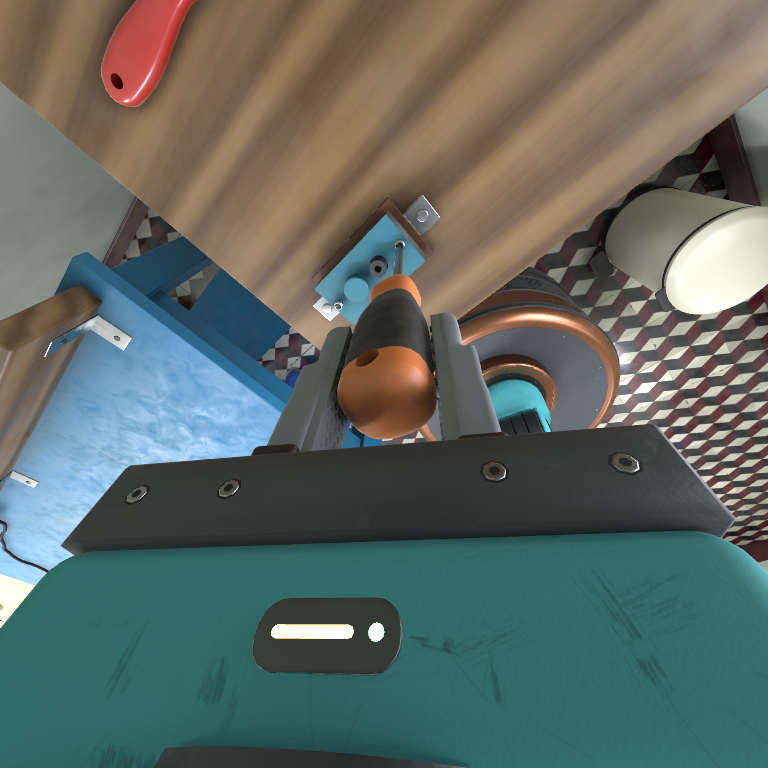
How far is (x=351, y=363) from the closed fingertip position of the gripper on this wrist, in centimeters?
4.3

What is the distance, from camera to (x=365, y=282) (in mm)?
283

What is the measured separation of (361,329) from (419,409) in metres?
0.044

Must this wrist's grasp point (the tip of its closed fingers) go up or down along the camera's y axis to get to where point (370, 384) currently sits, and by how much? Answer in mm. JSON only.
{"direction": "down", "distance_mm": 20}

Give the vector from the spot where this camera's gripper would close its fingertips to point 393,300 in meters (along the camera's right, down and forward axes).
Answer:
(0.000, -0.015, -0.010)

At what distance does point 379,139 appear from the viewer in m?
0.257

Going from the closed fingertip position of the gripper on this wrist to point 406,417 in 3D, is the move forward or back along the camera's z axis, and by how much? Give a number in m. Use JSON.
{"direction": "back", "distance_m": 0.044}

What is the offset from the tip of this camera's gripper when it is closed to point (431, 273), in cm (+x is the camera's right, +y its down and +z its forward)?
(4.0, -8.4, 16.4)

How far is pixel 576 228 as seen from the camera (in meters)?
0.285

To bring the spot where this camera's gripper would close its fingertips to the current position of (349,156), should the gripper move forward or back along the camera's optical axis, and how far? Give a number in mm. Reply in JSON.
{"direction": "forward", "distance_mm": 113}

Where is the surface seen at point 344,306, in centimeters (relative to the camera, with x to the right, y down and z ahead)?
(-3.6, -7.1, 30.8)

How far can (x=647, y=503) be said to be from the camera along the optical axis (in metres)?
0.049

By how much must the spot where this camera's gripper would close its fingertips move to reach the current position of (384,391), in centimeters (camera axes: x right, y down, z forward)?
(-0.4, 2.2, -5.0)

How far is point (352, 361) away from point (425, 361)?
0.081 ft

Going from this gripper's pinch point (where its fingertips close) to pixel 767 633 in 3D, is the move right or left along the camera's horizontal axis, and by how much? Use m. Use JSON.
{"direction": "right", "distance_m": 0.036}

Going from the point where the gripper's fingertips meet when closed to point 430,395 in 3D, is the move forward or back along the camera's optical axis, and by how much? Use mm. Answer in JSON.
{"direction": "back", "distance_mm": 44}

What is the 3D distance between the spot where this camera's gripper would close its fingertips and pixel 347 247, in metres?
0.184

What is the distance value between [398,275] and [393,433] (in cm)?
9.6

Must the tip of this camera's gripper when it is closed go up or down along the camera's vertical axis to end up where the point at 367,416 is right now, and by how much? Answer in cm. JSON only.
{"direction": "down", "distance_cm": 3.0}

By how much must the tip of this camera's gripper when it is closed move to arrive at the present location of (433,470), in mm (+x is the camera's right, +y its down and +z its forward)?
(5, 35, -90)
